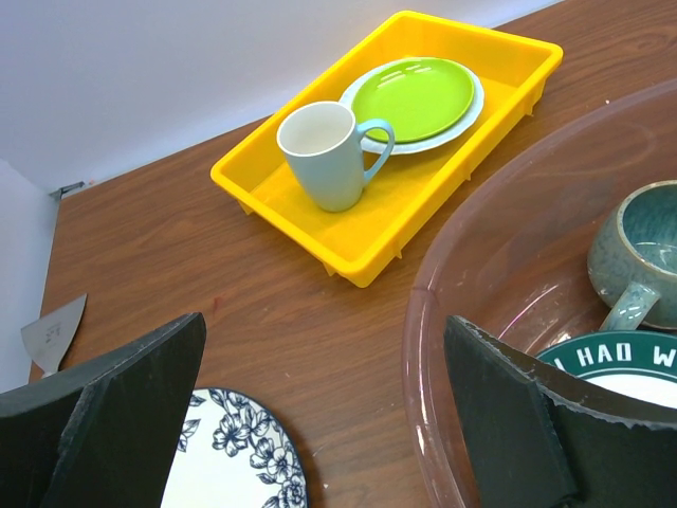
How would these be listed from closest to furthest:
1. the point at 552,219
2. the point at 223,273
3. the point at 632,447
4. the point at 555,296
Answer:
the point at 632,447
the point at 552,219
the point at 555,296
the point at 223,273

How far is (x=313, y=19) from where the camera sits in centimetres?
57.0

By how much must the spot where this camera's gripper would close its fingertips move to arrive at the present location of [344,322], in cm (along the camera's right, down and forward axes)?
(0.7, 4.0, 26.5)

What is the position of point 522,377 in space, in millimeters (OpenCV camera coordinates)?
(38, 26, 89)

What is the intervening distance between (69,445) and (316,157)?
35.0cm

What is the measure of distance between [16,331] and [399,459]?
1.598 ft

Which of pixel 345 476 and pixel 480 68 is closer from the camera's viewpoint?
pixel 345 476

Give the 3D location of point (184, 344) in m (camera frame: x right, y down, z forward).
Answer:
(-0.051, 0.027, 0.129)

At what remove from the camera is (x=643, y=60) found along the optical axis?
1.675ft

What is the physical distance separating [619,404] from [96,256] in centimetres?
60.8

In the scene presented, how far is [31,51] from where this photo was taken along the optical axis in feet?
1.662

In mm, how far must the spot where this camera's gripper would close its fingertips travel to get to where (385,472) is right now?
241

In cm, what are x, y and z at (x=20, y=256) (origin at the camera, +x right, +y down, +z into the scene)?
(-44.6, -0.1, 56.0)

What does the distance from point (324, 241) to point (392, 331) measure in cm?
13.4

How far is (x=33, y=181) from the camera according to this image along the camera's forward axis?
0.636 meters

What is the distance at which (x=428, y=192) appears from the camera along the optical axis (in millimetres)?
398

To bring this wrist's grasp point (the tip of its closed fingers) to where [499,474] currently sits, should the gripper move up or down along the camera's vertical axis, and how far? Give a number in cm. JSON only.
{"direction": "down", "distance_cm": 2.7}

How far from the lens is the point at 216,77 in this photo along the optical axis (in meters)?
0.593

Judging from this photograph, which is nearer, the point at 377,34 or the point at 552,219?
the point at 552,219

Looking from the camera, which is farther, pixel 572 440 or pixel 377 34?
pixel 377 34

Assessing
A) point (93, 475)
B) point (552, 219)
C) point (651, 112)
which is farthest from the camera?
point (552, 219)

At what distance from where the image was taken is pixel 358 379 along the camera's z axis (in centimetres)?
37.9

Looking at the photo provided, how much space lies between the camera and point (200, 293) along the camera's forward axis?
1.550 feet

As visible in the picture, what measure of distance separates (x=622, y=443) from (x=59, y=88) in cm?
69.4

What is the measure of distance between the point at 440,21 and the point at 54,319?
0.624 metres

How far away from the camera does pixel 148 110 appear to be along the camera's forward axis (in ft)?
1.978

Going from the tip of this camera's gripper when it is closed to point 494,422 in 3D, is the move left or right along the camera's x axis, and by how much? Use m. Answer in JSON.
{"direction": "right", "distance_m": 0.044}
